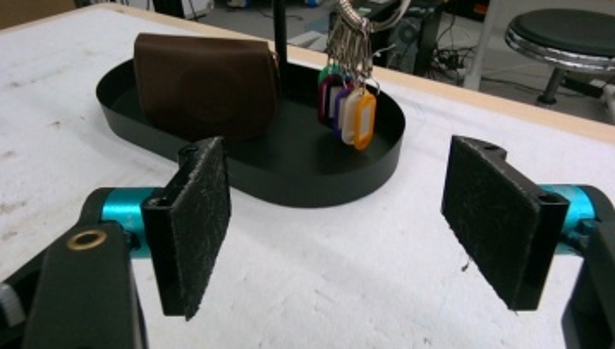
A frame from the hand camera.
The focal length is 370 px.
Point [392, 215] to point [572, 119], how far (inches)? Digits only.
10.0
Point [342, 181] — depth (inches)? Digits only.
9.8
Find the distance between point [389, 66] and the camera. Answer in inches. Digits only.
67.2
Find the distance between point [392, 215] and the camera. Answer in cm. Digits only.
25.8
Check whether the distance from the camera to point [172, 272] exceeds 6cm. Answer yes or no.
Yes
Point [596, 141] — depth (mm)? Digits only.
328
